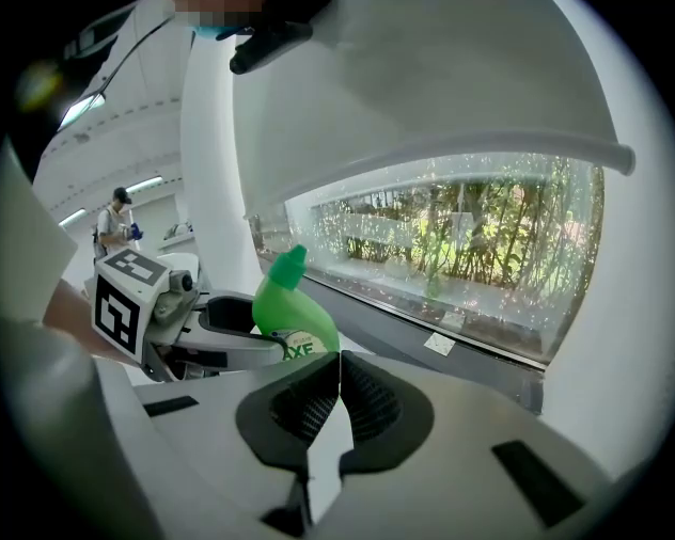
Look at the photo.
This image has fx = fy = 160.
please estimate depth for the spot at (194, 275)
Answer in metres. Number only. 0.646
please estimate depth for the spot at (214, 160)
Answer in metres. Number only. 0.458
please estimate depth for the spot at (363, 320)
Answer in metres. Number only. 0.345
